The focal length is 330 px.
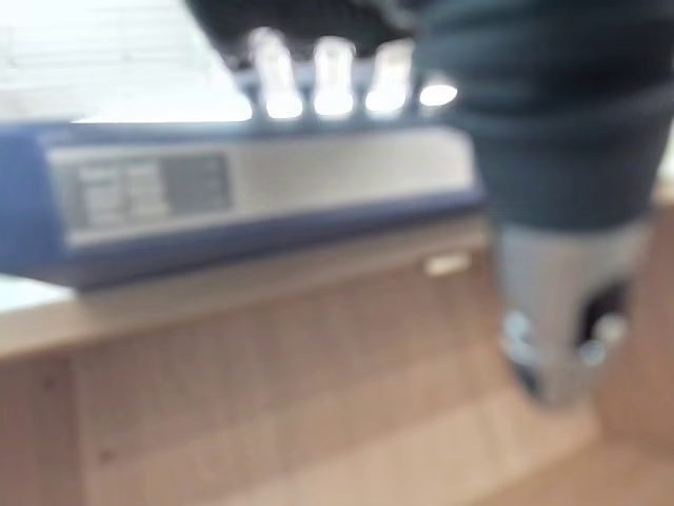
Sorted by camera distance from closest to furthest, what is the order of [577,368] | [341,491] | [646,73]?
[646,73] < [577,368] < [341,491]

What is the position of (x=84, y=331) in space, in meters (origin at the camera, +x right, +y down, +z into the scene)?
(-0.071, 0.016, 0.090)

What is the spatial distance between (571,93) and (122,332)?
121 millimetres

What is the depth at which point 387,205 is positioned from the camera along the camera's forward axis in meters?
0.097

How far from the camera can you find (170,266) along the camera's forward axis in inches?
3.54

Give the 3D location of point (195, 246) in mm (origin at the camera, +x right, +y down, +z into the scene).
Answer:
(-38, -7, 83)

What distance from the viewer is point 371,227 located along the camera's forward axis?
10.2 centimetres

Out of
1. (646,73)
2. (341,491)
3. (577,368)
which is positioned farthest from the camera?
(341,491)

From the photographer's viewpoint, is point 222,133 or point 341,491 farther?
point 341,491

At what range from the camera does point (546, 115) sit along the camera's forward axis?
0.055 meters

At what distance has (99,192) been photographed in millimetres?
72

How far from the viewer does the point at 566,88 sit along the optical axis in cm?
6.3

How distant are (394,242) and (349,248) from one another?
1.8 centimetres

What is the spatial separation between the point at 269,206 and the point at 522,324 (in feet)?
0.231

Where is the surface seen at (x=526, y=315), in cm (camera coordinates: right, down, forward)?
(4.3, 1.0, 7.9)

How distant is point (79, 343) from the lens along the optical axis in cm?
9.1

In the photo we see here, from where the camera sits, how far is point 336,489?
0.348 m

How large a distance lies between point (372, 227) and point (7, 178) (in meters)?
0.080

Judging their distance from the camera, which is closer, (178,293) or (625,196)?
(625,196)

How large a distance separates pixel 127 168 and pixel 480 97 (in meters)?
0.074

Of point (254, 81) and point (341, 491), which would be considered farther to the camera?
point (341, 491)

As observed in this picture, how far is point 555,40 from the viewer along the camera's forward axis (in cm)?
6.1

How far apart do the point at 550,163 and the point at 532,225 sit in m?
0.011
